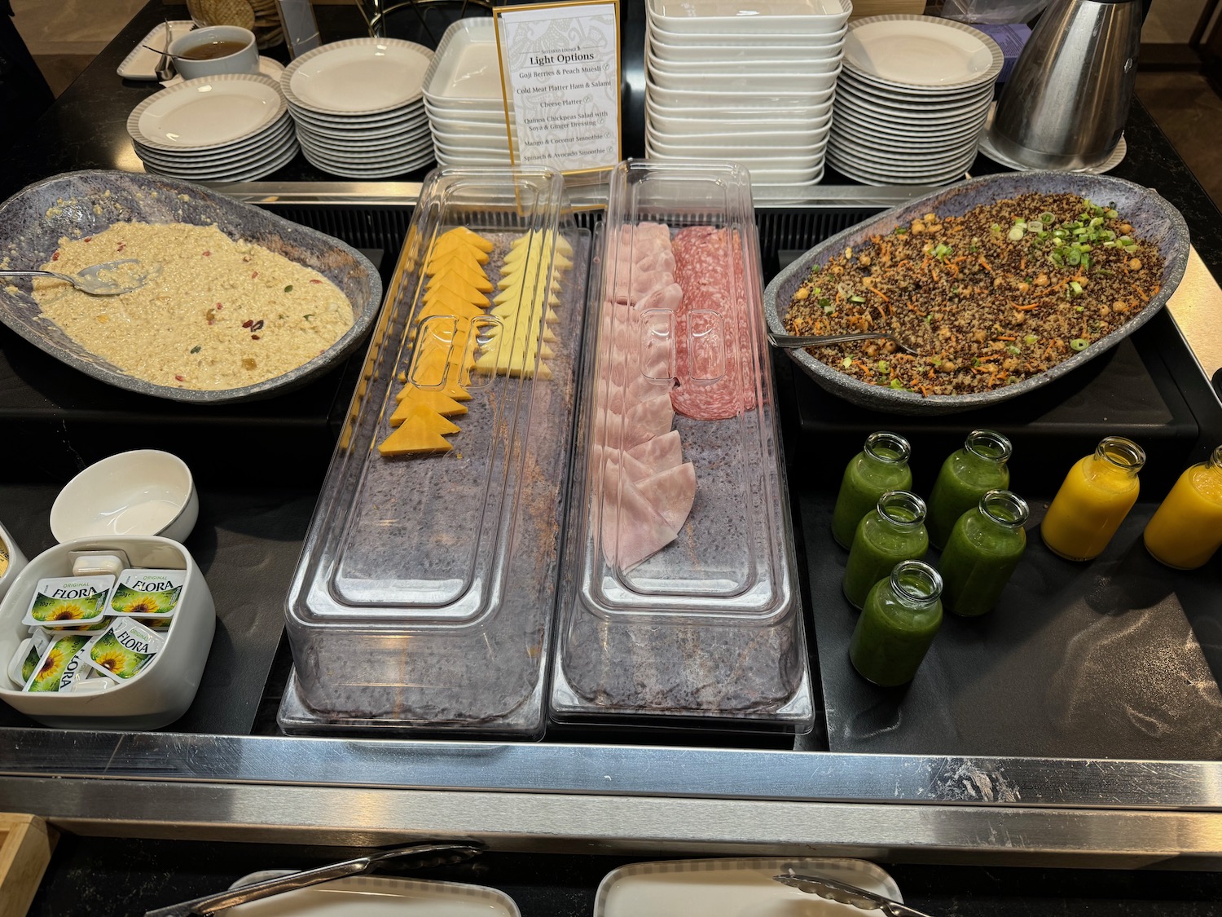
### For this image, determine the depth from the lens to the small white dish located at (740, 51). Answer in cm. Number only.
105.5

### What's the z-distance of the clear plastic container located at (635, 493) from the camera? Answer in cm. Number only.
86.2

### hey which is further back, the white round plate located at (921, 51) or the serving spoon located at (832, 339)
white round plate

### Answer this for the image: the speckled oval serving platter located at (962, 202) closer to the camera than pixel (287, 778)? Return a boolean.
false

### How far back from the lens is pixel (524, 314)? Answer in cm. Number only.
100.0

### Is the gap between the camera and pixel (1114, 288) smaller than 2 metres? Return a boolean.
true

